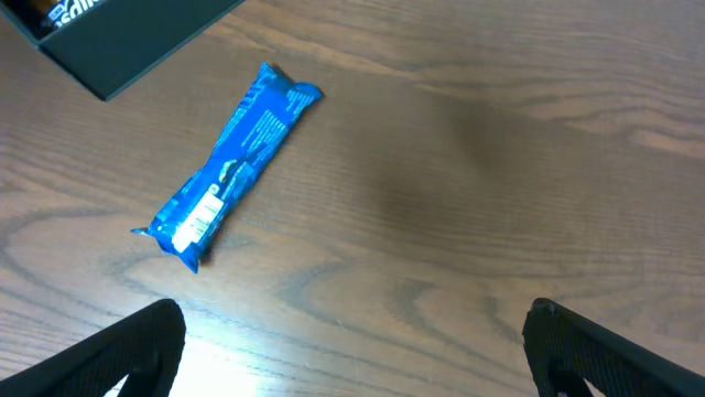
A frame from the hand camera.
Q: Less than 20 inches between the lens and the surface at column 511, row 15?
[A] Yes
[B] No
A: A
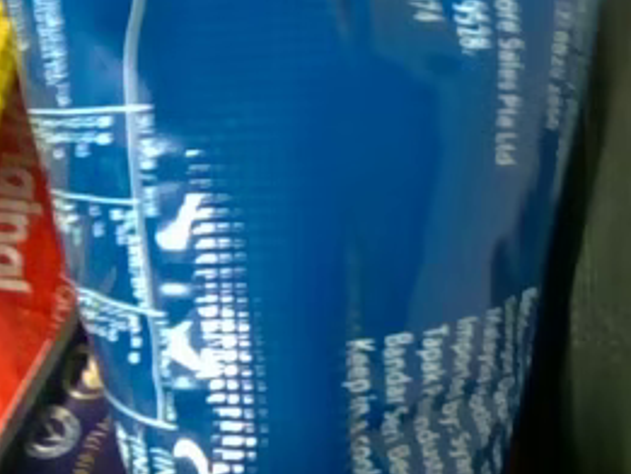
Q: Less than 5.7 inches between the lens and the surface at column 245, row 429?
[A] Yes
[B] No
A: A
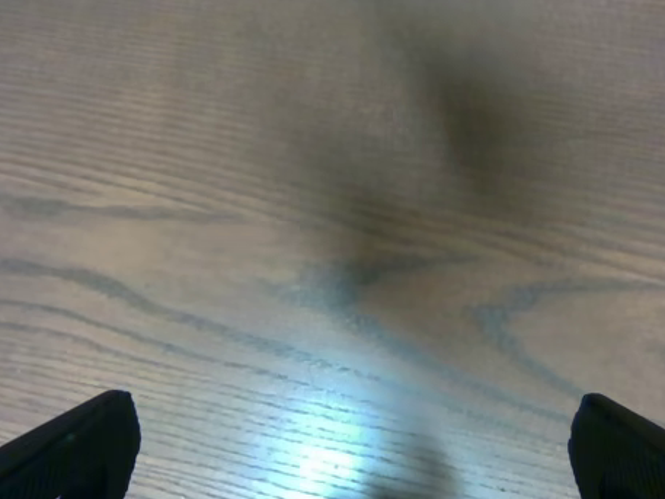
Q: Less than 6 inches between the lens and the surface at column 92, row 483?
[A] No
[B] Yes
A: B
